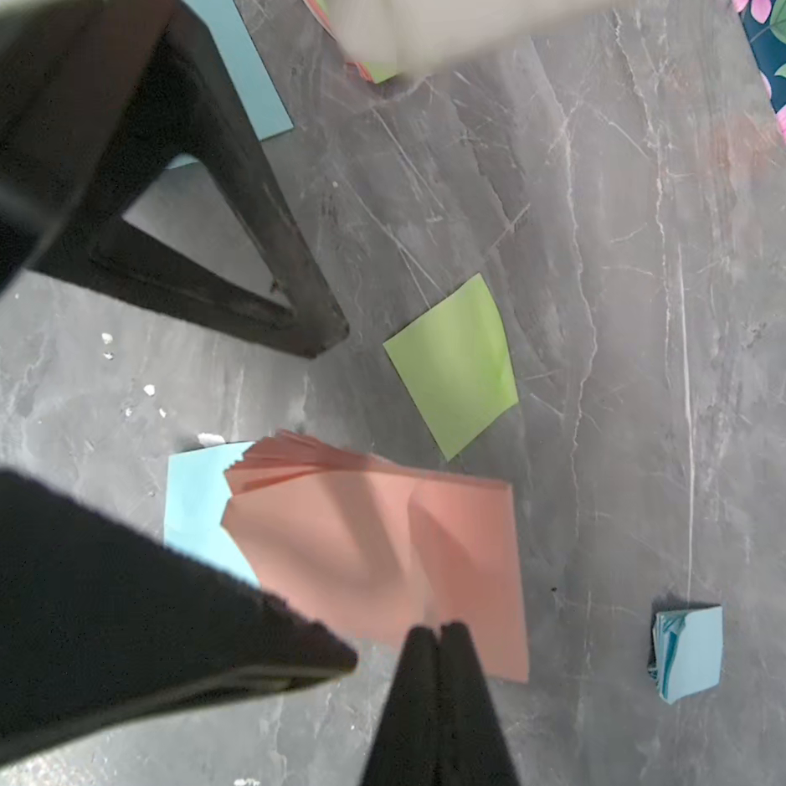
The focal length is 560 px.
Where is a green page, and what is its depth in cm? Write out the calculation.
Location: (449, 351)
Endpoints: (431, 309), (493, 420)
Size in pixels = √((493 - 431)² + (420 - 309)²) = 127 px
Actual size ≈ 7.3 cm
Distance from the camera = focal length · actual size / size in pixels = 560 · 7.3 / 127 = 32.2 cm
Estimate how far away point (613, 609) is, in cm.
37.5
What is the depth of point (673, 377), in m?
0.414
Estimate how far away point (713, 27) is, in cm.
46.6
